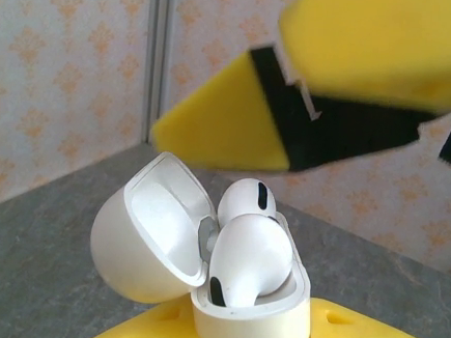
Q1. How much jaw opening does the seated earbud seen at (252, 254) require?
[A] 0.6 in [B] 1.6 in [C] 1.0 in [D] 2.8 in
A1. A

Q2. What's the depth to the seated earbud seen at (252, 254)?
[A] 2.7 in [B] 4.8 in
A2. A

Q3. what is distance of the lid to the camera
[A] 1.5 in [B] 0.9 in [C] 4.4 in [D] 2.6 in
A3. D

